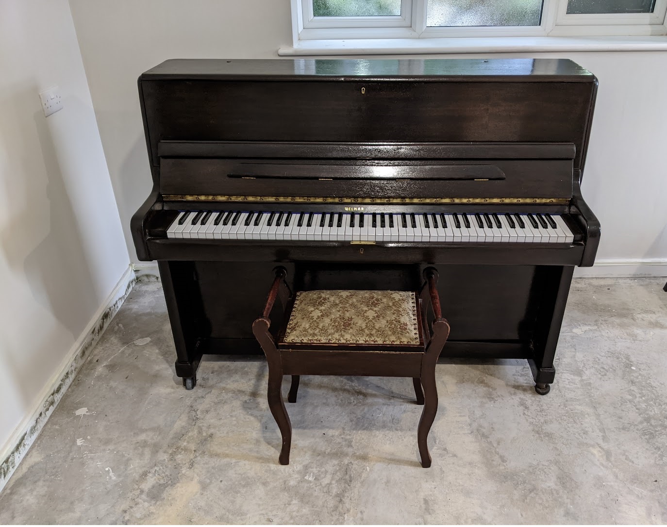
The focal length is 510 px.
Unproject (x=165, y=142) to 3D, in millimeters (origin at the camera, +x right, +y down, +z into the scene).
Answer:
(-565, -408, 1711)

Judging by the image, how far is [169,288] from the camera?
180 centimetres

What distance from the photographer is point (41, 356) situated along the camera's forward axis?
187 cm

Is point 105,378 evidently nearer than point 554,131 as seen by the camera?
No

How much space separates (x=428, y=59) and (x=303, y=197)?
0.79 m

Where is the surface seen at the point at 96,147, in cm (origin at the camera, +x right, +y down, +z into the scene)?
(-107, -53, 230)

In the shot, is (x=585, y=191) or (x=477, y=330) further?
(x=585, y=191)

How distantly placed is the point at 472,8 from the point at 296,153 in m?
1.27

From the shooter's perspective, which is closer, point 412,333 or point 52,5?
point 412,333

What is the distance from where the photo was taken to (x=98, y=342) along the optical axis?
224 centimetres

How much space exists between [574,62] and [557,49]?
355mm

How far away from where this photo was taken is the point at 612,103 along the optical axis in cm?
223

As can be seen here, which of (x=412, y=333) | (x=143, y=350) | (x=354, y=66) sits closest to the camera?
(x=412, y=333)

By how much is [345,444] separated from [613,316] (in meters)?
1.46

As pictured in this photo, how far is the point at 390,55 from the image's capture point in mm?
2164

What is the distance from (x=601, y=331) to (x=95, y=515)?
6.85 ft

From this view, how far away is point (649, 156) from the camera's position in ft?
7.70

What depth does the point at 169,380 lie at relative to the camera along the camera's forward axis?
2027 millimetres

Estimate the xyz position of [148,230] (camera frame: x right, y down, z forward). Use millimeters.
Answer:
(-583, -103, 1604)

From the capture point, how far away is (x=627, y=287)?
2578 mm

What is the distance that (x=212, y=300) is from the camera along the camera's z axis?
6.45 ft

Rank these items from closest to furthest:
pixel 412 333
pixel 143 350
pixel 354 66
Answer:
pixel 412 333 < pixel 354 66 < pixel 143 350

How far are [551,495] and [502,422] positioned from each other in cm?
30
